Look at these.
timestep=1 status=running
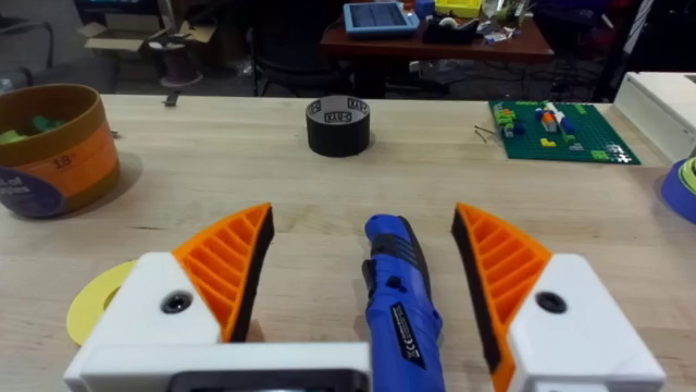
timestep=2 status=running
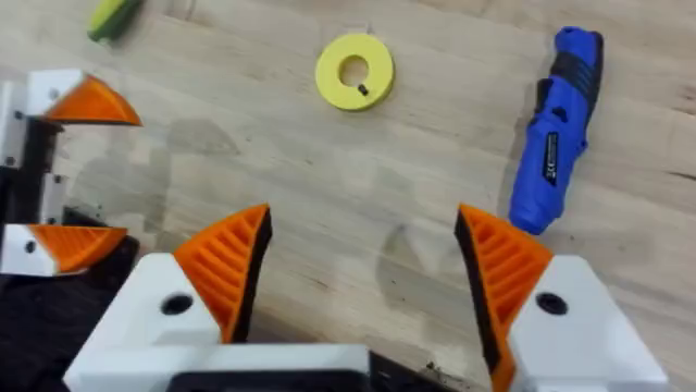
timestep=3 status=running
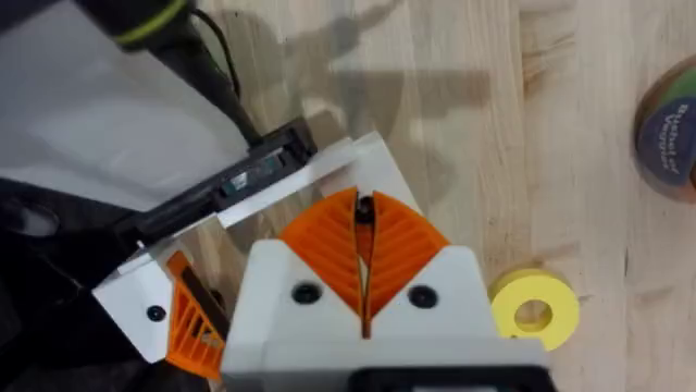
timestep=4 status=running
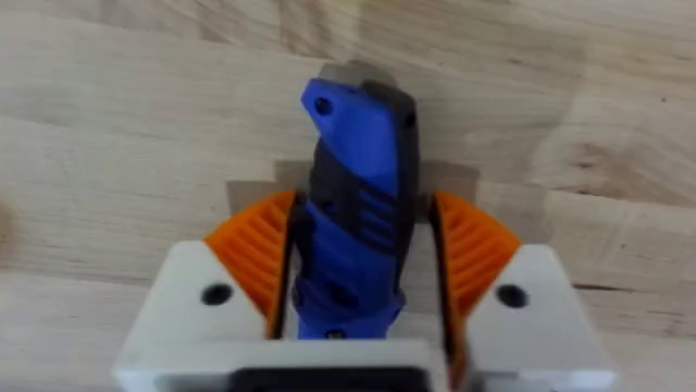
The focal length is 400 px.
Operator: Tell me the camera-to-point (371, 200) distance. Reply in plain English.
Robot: In this image, the depth of point (371, 200) is roughly 17.1 centimeters.
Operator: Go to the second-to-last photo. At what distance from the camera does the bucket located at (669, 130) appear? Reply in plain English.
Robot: The bucket located at (669, 130) sits 31.0 centimeters from the camera.
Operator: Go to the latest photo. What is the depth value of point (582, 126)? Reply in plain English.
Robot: Point (582, 126) sits 19.1 centimeters from the camera.
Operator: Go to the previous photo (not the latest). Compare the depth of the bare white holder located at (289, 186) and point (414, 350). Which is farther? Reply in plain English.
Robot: Of the bare white holder located at (289, 186) and point (414, 350), the more remote from the camera is the bare white holder located at (289, 186).
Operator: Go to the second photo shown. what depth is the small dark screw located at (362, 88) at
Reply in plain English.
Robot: From where the picture was taken, the small dark screw located at (362, 88) is about 43.7 centimeters away.
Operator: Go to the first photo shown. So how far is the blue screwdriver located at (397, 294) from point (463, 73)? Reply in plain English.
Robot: A string stretched from the blue screwdriver located at (397, 294) to point (463, 73) would measure 288.1 centimeters.
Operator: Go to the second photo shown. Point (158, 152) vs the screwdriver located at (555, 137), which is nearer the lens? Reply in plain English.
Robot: Of point (158, 152) and the screwdriver located at (555, 137), the one in front from the camera's view is the screwdriver located at (555, 137).
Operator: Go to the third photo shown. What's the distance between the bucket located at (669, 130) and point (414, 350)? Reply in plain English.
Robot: The vector from the bucket located at (669, 130) to point (414, 350) has a length of 31.9 centimeters.
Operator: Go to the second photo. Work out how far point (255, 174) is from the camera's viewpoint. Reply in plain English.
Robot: The range from the camera to point (255, 174) is 48.5 centimeters.
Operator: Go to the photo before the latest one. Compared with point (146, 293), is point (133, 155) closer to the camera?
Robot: yes
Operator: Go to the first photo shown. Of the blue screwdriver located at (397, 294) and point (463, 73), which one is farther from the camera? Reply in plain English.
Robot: Out of point (463, 73) and the blue screwdriver located at (397, 294), the one further from the camera is point (463, 73).
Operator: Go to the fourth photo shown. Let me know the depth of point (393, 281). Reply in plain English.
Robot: The distance between the lens and point (393, 281) is 20.1 centimeters.
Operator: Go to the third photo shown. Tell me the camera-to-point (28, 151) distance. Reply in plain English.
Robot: Point (28, 151) lies at roughly 11.6 centimeters from the camera.
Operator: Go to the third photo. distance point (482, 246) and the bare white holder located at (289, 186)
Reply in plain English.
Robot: The vector from point (482, 246) to the bare white holder located at (289, 186) has a length of 26.9 centimeters.
